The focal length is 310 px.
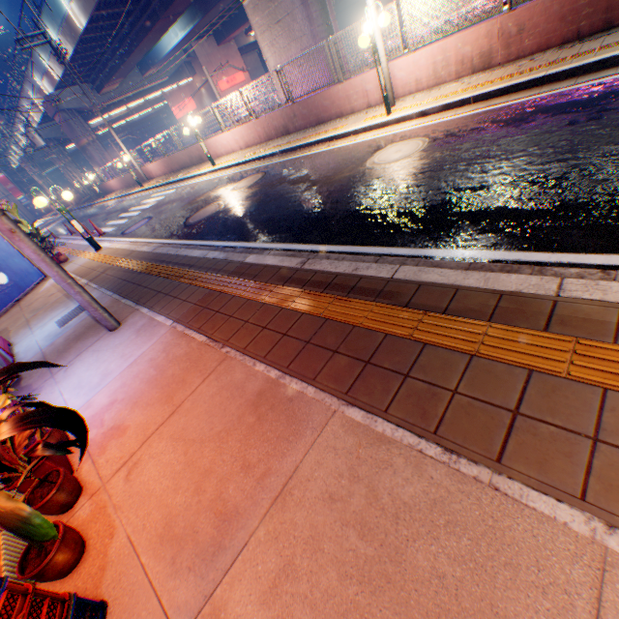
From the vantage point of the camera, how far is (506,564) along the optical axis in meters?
1.38

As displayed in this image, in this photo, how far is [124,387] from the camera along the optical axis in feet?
12.1

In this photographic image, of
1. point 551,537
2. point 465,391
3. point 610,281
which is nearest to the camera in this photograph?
point 551,537

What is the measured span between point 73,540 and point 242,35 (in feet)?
181

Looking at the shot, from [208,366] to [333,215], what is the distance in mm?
3602

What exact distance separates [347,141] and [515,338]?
8.94 meters

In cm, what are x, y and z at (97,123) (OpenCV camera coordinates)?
(-2960, -2596, 4316)

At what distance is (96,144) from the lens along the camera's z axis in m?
32.9

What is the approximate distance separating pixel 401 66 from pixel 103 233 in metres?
14.2

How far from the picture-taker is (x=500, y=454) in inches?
66.8

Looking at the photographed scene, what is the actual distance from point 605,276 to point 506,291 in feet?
2.62

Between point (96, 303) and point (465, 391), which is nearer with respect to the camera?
point (465, 391)

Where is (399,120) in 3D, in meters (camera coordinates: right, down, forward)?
(2.44, -5.10, 8.34)

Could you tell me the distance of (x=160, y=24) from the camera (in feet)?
69.9

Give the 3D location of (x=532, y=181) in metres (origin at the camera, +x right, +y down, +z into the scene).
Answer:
(2.83, -1.63, 3.93)

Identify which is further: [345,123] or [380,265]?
[345,123]

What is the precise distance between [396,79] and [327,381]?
10643 mm

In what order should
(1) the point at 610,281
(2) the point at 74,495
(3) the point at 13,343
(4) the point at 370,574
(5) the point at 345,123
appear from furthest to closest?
1. (5) the point at 345,123
2. (3) the point at 13,343
3. (2) the point at 74,495
4. (1) the point at 610,281
5. (4) the point at 370,574

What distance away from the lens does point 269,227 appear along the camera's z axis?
6473mm

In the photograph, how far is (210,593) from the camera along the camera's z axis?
1.75 meters

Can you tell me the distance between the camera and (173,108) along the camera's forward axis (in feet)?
154

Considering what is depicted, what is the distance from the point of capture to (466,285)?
2.73m

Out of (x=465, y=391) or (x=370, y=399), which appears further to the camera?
(x=370, y=399)
